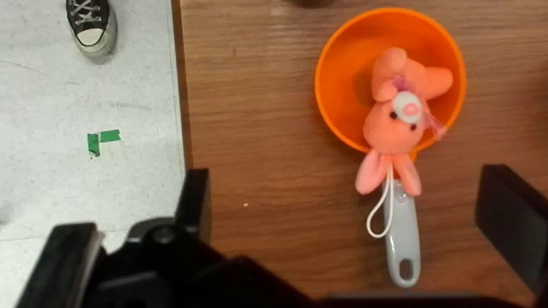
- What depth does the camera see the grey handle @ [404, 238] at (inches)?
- 11.7 in
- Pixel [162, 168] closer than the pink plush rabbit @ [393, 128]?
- nope
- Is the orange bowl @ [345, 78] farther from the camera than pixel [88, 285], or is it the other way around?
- the orange bowl @ [345, 78]
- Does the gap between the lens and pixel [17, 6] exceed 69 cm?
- yep
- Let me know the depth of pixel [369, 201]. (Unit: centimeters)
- 32.8 cm
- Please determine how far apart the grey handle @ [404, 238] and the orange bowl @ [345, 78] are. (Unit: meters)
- 0.106 m
